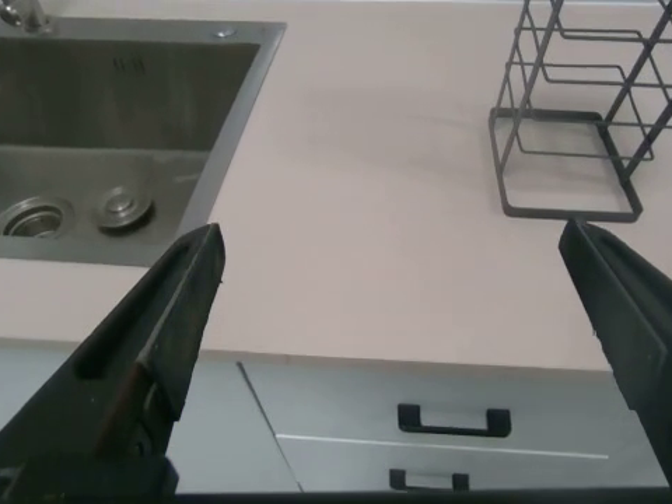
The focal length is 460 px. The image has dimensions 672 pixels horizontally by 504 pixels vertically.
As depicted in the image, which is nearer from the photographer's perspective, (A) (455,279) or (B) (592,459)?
(A) (455,279)

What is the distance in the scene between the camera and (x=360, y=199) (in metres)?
0.372

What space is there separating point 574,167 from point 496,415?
228mm

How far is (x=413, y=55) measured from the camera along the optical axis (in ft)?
1.737

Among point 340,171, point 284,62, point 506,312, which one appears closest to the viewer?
point 506,312

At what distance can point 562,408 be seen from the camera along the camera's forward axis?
0.360 metres

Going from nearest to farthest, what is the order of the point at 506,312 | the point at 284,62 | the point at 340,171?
the point at 506,312, the point at 340,171, the point at 284,62

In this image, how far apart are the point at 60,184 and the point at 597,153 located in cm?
67.6

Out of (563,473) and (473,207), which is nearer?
(473,207)

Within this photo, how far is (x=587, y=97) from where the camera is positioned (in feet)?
1.539

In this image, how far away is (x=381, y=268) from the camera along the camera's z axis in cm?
32.7

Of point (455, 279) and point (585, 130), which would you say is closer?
point (455, 279)

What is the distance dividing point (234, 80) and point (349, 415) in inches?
17.04

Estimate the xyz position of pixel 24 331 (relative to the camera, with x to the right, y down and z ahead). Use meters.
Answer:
(-0.206, 0.053, 0.306)

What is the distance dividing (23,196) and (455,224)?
606 mm

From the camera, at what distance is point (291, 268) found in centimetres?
33.0

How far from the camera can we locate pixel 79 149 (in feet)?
2.265

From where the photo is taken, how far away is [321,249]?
339 millimetres

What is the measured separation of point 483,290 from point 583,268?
0.205 meters

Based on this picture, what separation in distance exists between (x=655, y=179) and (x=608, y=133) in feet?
0.212

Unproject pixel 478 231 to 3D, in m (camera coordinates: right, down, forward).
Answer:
(0.110, -0.016, 0.347)

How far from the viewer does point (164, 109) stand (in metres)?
0.637

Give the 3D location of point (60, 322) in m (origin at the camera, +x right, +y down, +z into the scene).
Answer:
(-0.184, 0.047, 0.308)
